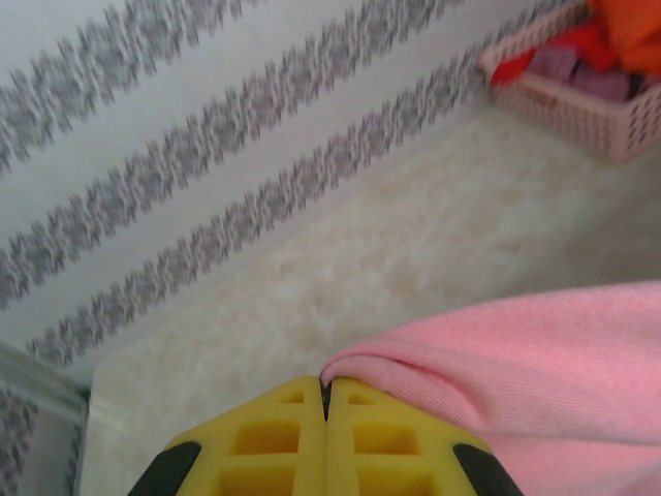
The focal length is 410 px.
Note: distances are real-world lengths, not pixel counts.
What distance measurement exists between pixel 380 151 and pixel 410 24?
17.5 cm

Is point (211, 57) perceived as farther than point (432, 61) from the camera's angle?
No

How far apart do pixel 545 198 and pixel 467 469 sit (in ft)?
1.629

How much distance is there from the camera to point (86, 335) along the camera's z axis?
621 millimetres

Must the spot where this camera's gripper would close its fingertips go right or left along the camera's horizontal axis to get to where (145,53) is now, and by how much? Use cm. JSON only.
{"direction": "left", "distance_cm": 20.2}

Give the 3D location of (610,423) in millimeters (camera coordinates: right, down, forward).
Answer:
(66, 39, 92)

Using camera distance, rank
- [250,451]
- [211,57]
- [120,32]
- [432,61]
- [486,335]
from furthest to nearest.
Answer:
[432,61] → [211,57] → [120,32] → [486,335] → [250,451]

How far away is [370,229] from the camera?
1.910ft

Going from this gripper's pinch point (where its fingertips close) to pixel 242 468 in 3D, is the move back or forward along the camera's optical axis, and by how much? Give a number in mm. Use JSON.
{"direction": "back", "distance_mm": 35}

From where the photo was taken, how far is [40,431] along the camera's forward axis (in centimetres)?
58.3

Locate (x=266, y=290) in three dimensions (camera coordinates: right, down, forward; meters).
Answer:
(-0.083, 0.058, 0.596)

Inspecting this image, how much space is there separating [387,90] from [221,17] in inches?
9.50

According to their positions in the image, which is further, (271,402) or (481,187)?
(481,187)

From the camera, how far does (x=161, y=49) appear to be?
1.502 ft

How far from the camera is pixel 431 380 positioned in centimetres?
9.0

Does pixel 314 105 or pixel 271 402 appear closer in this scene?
pixel 271 402

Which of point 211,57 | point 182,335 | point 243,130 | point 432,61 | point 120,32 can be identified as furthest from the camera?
point 182,335

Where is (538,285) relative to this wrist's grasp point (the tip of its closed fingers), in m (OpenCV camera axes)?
(0.219, 0.001, 0.318)

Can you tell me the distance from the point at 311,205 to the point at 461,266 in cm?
25.8

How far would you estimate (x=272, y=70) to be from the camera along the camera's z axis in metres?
0.511

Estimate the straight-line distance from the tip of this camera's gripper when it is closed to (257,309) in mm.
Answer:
498

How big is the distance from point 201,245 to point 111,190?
14.5 centimetres

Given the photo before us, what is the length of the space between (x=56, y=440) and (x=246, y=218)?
1.421ft

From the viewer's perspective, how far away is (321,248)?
60.4 cm

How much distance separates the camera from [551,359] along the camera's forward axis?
0.095m

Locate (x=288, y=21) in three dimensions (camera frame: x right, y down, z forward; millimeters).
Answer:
(-42, -278, 487)

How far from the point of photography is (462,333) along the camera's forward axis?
9.8 centimetres
